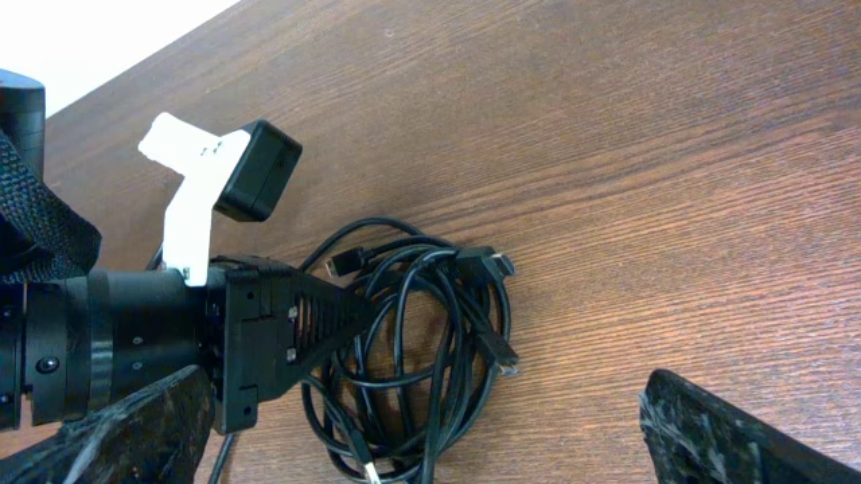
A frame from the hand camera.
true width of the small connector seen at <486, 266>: 2.0 centimeters.
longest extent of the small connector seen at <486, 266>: 3.0 centimeters.
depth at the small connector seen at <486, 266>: 23.7 centimeters.
